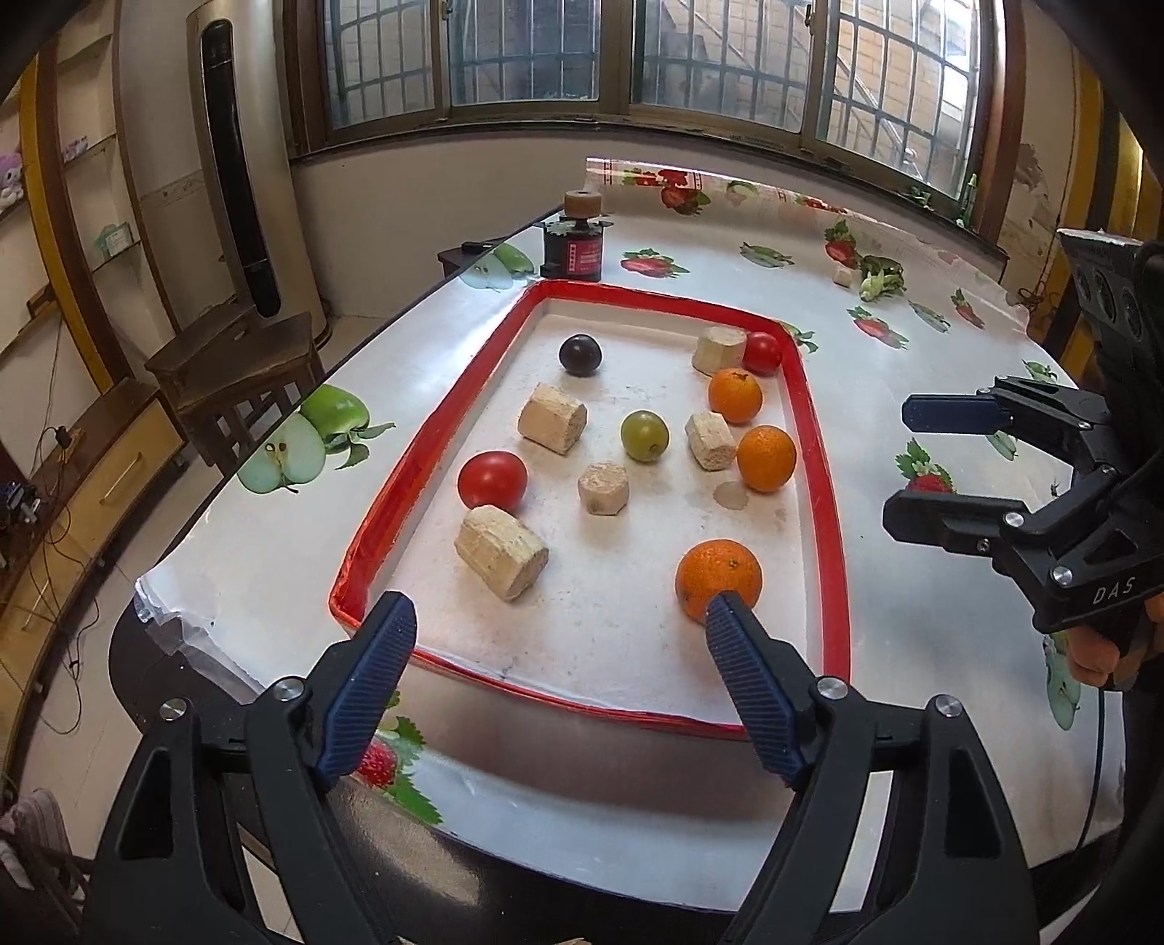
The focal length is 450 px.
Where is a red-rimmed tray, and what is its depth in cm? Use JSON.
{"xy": [406, 493], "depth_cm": 20.6}
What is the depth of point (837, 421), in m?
0.279
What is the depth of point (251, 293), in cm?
141.9
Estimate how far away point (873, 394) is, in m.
0.303
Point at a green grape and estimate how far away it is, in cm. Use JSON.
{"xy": [644, 431], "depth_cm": 23.3}
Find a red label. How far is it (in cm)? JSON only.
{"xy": [583, 257], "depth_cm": 38.7}
